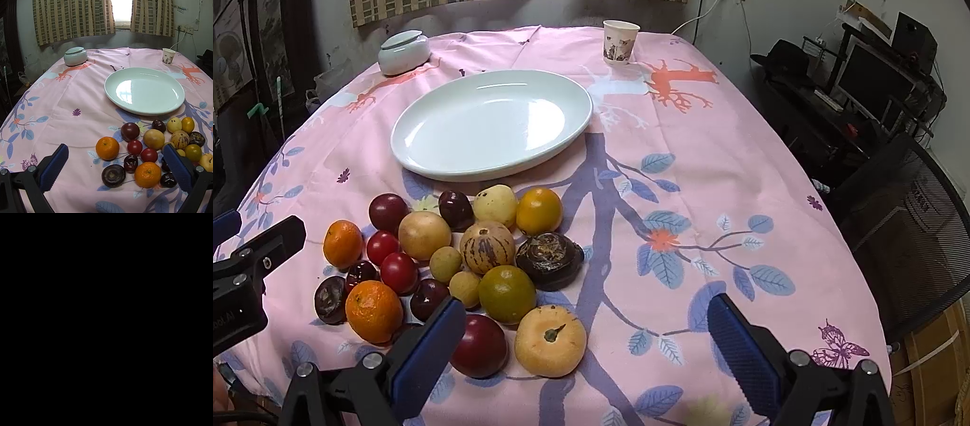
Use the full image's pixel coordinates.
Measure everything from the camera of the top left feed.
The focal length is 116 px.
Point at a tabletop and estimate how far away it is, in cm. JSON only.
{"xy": [70, 97], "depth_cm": 35.6}
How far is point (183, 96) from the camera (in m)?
0.300
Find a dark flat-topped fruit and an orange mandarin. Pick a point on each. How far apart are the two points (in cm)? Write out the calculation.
Dark flat-topped fruit: pixel (113, 175), depth: about 17.3 cm
Orange mandarin: pixel (107, 148), depth: about 19.8 cm
Gap in the image plane: about 4.4 cm
Depth gap = 19.8 - 17.3 = 2.5 cm
Straight-line distance = sqrt(gap in the image plane^2 + depth gap^2) = sqrt(4.4^2 + 2.5^2) = 5.1 cm
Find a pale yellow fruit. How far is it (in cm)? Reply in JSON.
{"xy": [207, 162], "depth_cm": 15.9}
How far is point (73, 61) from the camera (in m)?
0.555
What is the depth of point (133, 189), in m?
0.162
